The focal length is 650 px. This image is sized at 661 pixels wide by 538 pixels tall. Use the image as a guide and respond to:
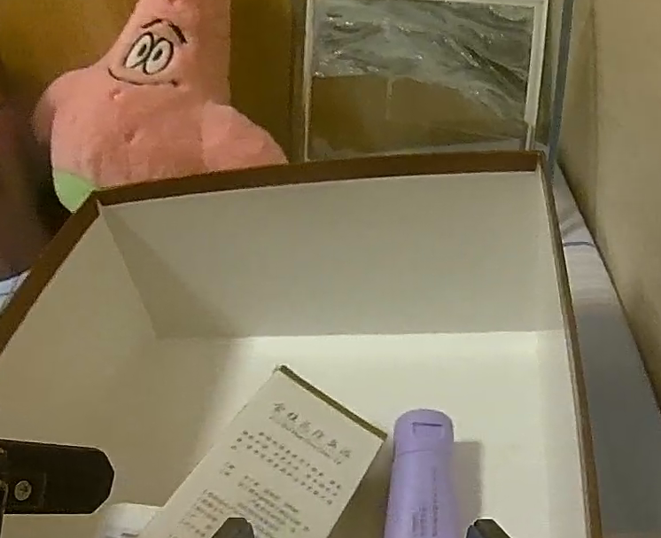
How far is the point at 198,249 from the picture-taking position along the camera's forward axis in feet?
1.224

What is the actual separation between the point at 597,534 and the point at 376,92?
37.9cm

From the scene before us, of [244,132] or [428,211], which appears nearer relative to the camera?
[428,211]

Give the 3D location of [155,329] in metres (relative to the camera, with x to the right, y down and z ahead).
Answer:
(-0.113, 0.037, 0.419)

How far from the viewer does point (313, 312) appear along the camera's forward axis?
39.0 centimetres

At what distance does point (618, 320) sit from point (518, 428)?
0.114 m

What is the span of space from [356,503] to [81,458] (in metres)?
0.169

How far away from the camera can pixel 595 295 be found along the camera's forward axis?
404mm

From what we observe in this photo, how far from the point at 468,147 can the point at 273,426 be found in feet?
0.850

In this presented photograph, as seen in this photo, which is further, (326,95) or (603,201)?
(326,95)

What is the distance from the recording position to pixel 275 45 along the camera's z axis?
52.8 centimetres

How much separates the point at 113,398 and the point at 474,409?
20.3 centimetres

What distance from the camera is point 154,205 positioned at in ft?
1.176

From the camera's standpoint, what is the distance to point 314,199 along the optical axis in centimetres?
34.2

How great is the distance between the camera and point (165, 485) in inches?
13.02

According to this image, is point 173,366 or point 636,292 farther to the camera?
point 173,366

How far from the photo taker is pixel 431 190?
328 millimetres

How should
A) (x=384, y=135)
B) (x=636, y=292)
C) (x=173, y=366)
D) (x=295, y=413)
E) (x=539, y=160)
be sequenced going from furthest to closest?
1. (x=384, y=135)
2. (x=173, y=366)
3. (x=636, y=292)
4. (x=539, y=160)
5. (x=295, y=413)

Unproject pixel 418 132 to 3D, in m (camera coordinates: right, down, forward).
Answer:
(0.062, -0.099, 0.468)

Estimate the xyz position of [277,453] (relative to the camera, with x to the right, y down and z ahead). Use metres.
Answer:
(-0.022, 0.075, 0.265)

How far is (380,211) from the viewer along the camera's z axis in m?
0.340

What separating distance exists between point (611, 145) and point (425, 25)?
149 mm

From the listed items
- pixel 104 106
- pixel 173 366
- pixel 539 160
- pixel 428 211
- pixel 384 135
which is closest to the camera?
pixel 539 160
